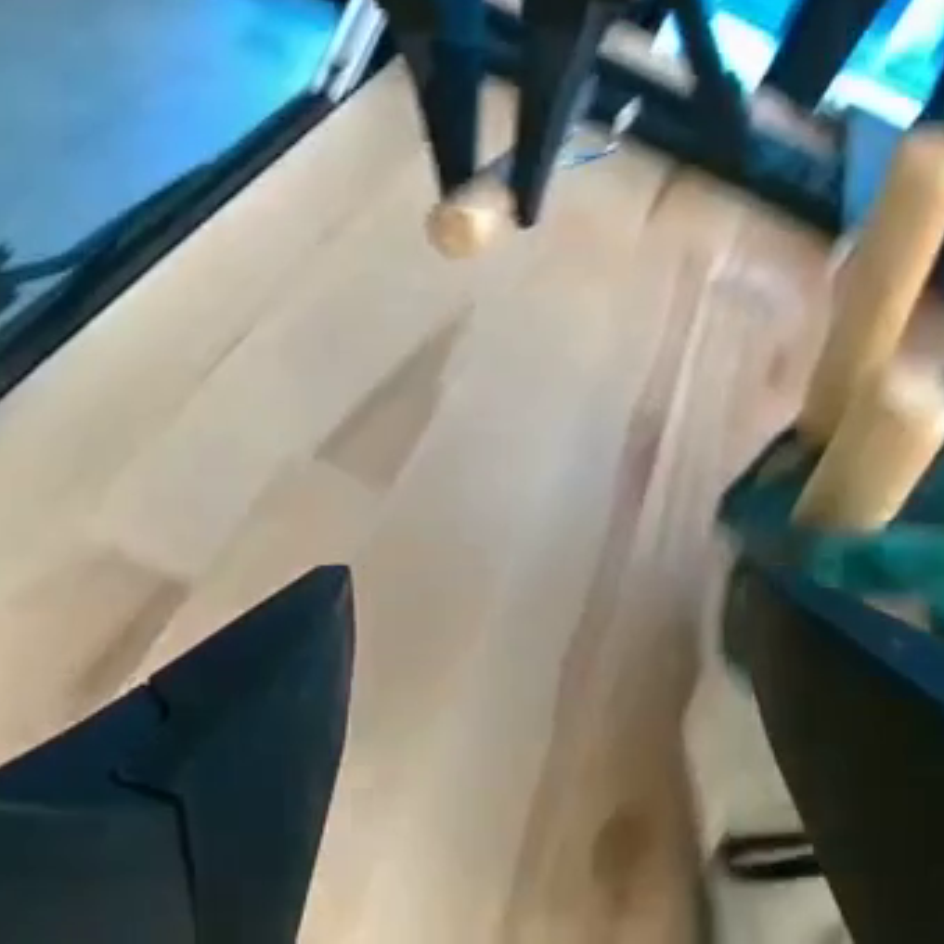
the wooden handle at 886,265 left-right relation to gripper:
Right.
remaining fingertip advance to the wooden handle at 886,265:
11.7 centimetres.
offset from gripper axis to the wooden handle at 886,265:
8.5 centimetres right, 2.1 centimetres up.
